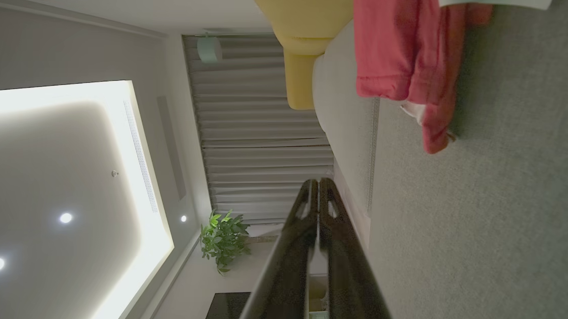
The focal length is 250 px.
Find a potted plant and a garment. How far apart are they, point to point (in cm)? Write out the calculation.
Potted plant: at (224, 234), depth ≈ 341.7 cm
Garment: at (409, 31), depth ≈ 14.9 cm
Offset in the image plane ≈ 164.9 cm
Depth offset = 341.7 − 14.9 = 326.8 cm
Distance = √(offset in the image plane² + depth offset²) = √(164.9² + 326.8²) = 366.0 cm
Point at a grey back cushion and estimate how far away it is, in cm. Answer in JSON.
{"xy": [346, 111], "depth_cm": 70.7}
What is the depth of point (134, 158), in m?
2.951
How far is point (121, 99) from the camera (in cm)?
272.6
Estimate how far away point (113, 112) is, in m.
2.623
